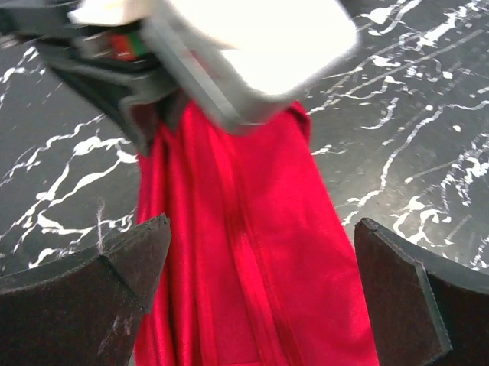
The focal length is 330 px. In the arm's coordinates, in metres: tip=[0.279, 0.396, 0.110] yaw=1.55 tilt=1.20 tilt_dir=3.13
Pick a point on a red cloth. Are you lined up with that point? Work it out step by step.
Red cloth: pixel (259, 301)
Where the gripper would land if lowered vertically: (268, 251)
Error right in the image ≈ -0.007 m
Error up in the image ≈ -0.033 m
Image right, in the arm's axes = (cos(yaw), sin(yaw)) = (cos(1.55), sin(1.55)) = (0.021, 1.000)
Image up, in the arm's axes = (-sin(yaw), cos(yaw)) = (-1.000, 0.021)
Move = error right * image right + error up * image up = -0.007 * (0.021, 1.000) + (-0.033) * (-1.000, 0.021) = (0.033, -0.008) m
Target = tip + move = (0.279, 0.396) + (0.033, -0.008) = (0.312, 0.388) m
Distance to move = sqrt(0.033^2 + (-0.008)^2) = 0.034 m
Lined up (within 0.02 m)? 0.034 >= 0.02, so no
